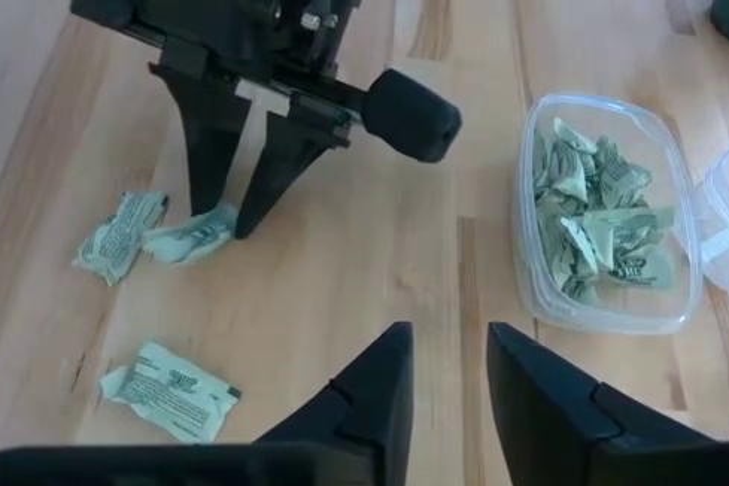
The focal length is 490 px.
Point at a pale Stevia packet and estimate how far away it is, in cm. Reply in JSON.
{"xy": [170, 392], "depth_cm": 22.2}
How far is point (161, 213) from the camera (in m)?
0.26
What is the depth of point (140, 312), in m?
0.24
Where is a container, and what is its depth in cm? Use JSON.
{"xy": [598, 117], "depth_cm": 30.4}
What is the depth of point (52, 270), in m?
0.24
